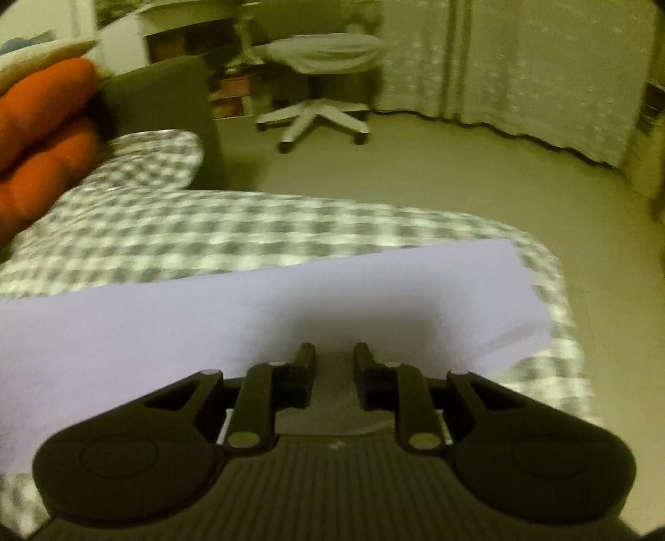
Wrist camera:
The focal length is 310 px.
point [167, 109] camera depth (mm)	445
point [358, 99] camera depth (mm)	1470
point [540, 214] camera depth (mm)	935
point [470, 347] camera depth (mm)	173
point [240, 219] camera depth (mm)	269
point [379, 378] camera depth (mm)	94
